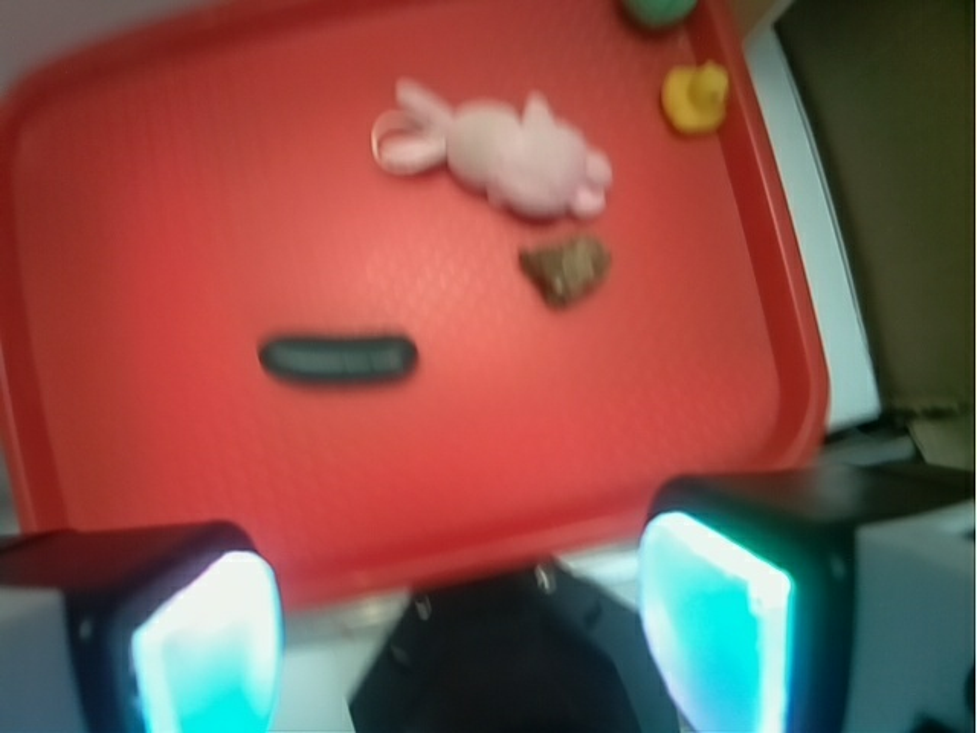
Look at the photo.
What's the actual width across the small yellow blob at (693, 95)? 0.031m
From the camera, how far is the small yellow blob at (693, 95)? 0.240m
